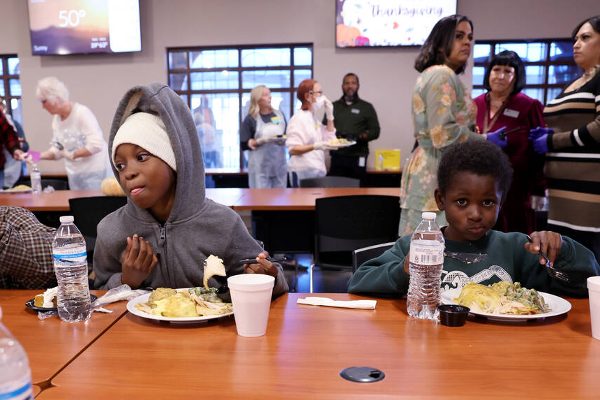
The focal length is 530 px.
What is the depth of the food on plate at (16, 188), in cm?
463.7
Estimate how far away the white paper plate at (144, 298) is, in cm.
132.9
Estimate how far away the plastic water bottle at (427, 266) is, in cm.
135.7
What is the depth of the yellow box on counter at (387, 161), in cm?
674.2
